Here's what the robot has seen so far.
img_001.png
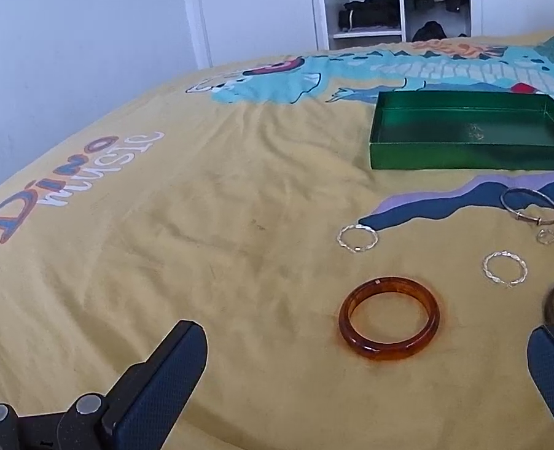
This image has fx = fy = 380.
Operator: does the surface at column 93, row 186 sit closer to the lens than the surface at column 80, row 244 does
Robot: No.
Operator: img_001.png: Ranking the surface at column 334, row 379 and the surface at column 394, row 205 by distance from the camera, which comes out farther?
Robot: The surface at column 394, row 205.
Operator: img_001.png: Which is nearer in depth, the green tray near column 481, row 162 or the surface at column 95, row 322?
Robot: The surface at column 95, row 322.
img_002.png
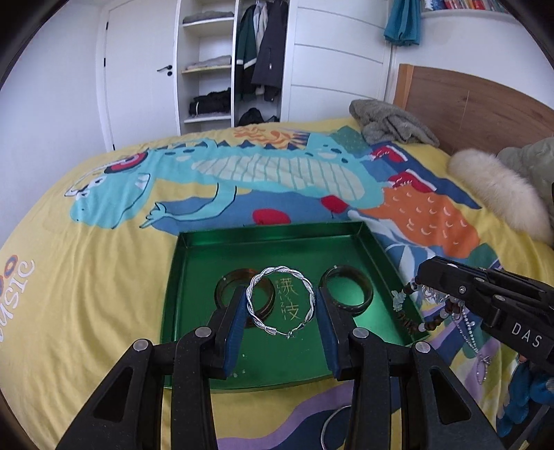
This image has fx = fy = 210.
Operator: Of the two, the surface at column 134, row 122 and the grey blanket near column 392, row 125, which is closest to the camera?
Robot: The grey blanket near column 392, row 125.
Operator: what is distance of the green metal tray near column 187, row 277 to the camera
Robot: 273 mm.
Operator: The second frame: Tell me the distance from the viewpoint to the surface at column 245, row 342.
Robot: 215 mm.
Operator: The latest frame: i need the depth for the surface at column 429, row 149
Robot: 571 mm.
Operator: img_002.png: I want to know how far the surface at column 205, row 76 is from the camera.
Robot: 1354 mm.
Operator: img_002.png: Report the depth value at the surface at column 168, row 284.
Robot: 226 mm.
